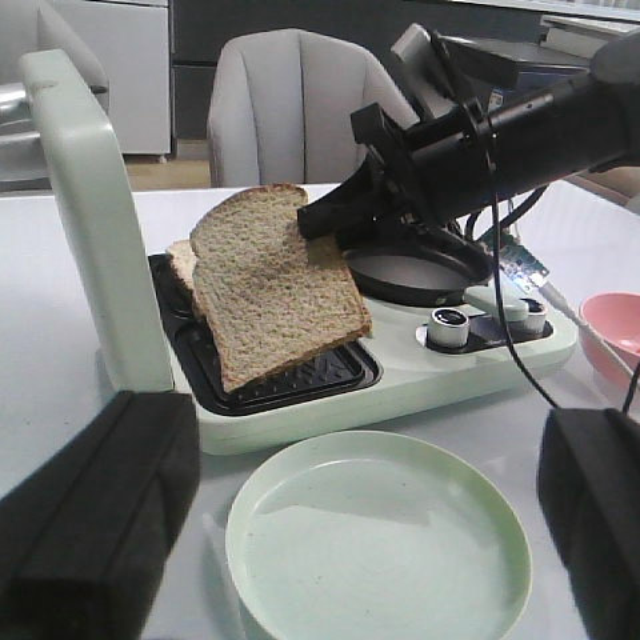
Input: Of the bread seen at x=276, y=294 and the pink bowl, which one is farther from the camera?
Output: pink bowl
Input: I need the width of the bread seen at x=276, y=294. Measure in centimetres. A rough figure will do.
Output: 10
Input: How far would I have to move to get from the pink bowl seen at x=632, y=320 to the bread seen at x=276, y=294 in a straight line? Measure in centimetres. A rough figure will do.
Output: 40
